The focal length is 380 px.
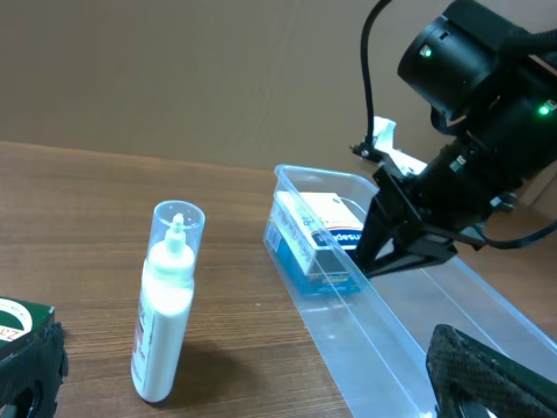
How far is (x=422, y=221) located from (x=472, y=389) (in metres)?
0.223

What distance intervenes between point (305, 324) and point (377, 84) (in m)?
0.471

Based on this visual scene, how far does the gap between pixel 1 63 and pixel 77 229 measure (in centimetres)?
26.1

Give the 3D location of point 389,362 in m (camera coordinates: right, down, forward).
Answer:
(0.074, 0.104, 0.260)

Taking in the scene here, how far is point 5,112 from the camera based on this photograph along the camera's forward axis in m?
0.485

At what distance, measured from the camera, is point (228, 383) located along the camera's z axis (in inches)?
11.30

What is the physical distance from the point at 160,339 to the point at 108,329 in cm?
10.3

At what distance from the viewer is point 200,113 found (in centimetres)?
58.7

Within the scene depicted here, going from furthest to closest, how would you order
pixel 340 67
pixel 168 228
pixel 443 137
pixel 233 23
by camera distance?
pixel 443 137 → pixel 340 67 → pixel 233 23 → pixel 168 228

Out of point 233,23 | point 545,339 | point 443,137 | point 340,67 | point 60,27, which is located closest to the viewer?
point 545,339

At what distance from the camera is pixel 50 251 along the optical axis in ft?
1.143

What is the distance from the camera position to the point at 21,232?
1.174 ft

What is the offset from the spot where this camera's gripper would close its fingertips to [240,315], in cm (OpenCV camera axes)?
(-2.8, 6.6, 25.9)

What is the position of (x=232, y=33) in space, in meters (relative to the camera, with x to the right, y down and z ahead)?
(-0.067, -0.253, 0.538)

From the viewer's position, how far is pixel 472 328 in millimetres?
345

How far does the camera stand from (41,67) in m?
0.473

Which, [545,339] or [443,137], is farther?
[443,137]

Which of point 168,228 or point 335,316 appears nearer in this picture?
point 168,228

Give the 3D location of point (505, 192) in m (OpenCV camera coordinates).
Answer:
(0.162, -0.012, 0.283)

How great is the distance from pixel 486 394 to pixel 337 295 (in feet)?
0.800

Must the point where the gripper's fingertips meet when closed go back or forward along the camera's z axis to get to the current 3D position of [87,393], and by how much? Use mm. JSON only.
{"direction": "forward", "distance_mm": 150}

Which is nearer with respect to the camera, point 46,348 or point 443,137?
point 46,348

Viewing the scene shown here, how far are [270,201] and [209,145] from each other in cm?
14.5

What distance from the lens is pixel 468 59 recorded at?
26.5 cm

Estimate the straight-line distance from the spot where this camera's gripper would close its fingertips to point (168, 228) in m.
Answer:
0.123

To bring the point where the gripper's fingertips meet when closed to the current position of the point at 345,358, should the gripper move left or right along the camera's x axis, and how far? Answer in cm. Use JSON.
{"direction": "right", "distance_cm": 6.1}

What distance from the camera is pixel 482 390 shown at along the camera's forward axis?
3.04 inches
